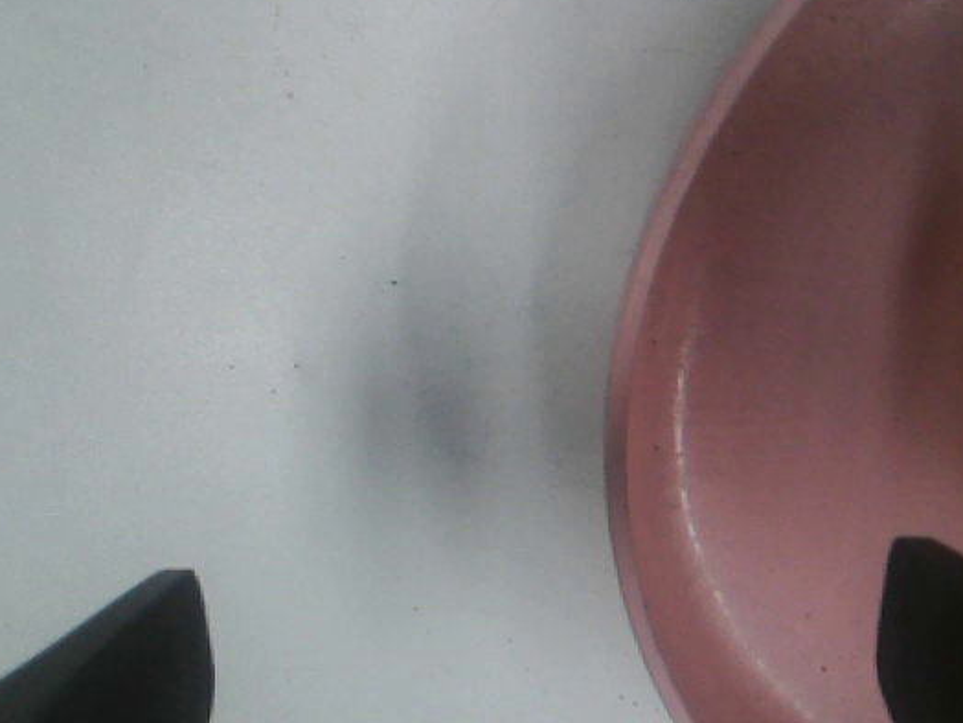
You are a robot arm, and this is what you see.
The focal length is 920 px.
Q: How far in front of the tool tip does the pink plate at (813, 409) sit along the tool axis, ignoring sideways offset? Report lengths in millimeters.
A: 60
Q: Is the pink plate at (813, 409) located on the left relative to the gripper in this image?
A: no
